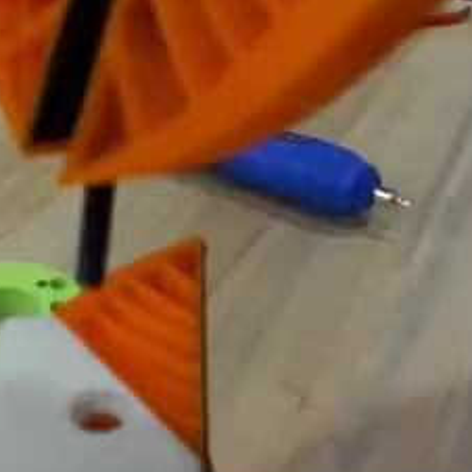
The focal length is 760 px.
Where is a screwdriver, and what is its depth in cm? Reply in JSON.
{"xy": [299, 170], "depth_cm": 49.8}
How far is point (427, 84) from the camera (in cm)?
70.8
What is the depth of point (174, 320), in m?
0.133
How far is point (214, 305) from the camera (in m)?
0.433
